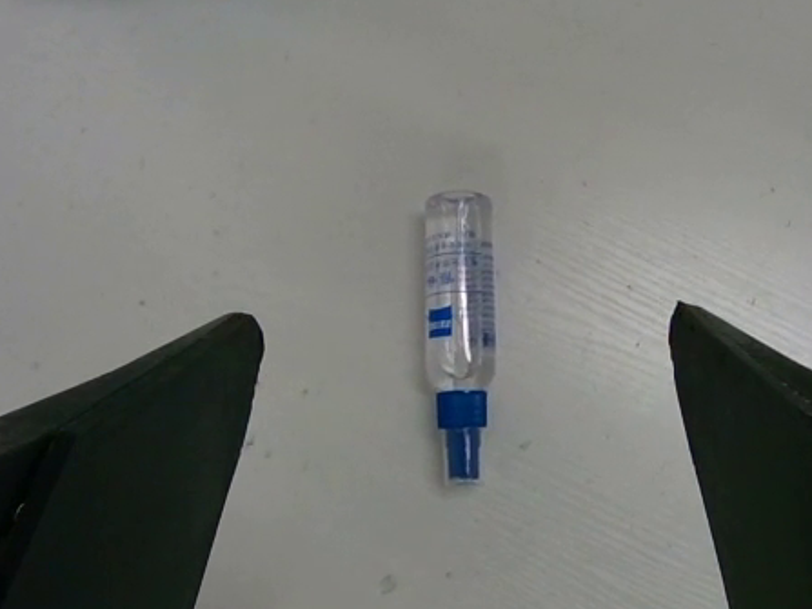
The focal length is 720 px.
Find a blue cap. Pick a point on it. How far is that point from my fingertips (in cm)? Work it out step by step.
Where the fingertips would meet: pixel (463, 325), depth ≈ 14.9 cm
Blue cap: pixel (462, 409), depth ≈ 30.9 cm
Forward = object depth - fingertip depth = 30.9 - 14.9 = 16.0 cm
Right of the fingertips ≈ -0.6 cm
Down from the fingertips ≈ 5.7 cm
Distance = √(forward² + right² + down²) = √(16.0² + (-0.6)² + 5.7²) = 17.0 cm
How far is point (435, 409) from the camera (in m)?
0.334
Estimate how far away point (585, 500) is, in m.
0.321
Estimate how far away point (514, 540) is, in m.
0.317
